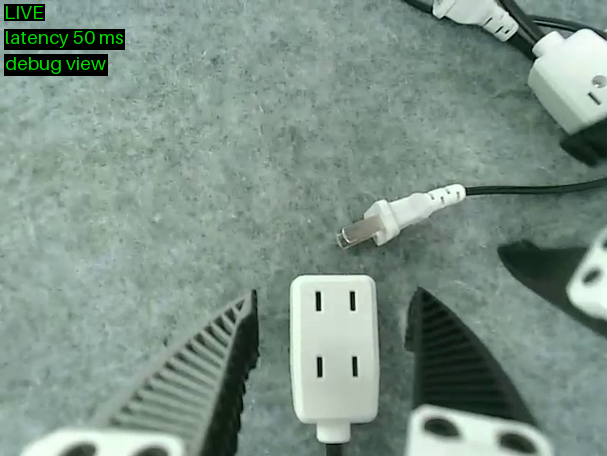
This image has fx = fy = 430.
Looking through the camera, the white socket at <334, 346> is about 14.5 centimetres away.
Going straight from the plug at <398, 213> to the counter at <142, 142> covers 10.8 centimetres.
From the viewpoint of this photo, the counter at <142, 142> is 17.8 centimetres away.
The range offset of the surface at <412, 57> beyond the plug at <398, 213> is 4.0 centimetres.
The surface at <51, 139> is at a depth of 17.4 centimetres.
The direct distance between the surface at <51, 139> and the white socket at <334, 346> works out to 13.9 centimetres.
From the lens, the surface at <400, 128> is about 19.2 centimetres away.
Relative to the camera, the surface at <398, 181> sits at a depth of 18.5 centimetres.
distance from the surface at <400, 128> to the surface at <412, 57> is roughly 3.8 centimetres
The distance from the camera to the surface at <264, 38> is 19.7 centimetres.
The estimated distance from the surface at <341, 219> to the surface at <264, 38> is 9.2 centimetres.
